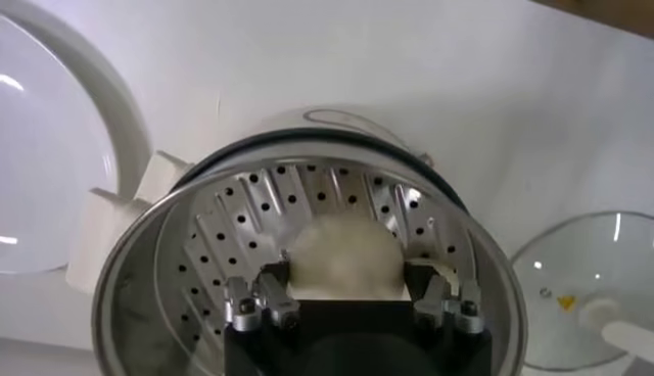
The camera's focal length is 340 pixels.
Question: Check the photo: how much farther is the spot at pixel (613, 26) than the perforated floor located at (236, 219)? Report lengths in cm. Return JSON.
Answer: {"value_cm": 9.1}

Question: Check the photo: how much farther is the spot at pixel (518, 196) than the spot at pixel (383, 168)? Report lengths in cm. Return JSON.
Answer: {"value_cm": 24.7}

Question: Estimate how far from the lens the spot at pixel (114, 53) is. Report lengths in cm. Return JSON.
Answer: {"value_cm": 35.2}

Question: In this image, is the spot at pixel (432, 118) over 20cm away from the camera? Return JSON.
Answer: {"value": true}

